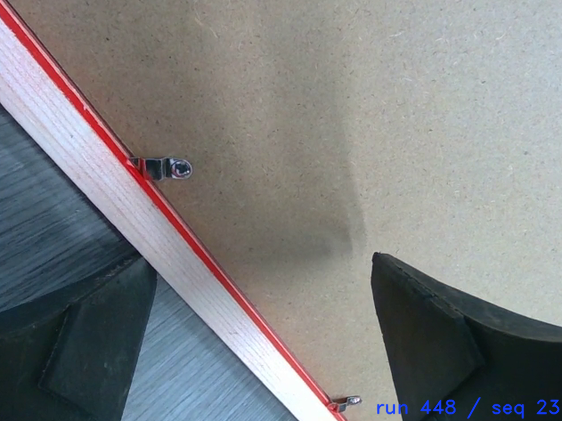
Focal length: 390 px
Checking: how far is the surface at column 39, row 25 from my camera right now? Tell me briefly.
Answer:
Its depth is about 11.1 cm.
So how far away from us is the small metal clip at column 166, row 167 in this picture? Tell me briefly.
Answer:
Looks like 13.8 cm.
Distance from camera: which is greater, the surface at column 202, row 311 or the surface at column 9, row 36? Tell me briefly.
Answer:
The surface at column 202, row 311 is further.
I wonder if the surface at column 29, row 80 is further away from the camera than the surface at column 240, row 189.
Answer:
No
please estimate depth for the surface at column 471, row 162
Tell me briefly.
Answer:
18.9 cm.
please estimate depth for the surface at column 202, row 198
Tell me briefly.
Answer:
It's about 15.0 cm away.
